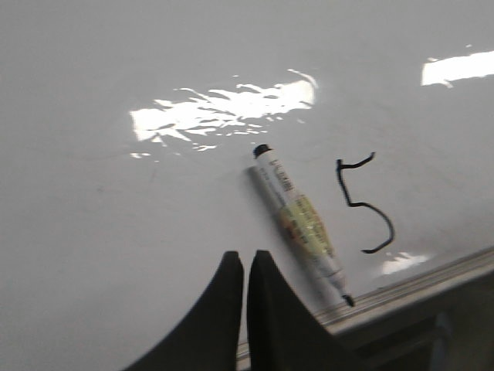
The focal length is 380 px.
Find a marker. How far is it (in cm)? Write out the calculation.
Location: (299, 218)
Opposite edges: (255, 148), (353, 306)
Size in pixels = √((353 - 255)² + (306 - 148)²) = 186 px
Real size ≈ 13.7 cm
Depth = focal length × real size / size in pixels = 380 × 13.7 / 186 = 28.0 cm
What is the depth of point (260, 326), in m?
0.08
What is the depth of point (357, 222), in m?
0.31
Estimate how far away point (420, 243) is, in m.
0.32
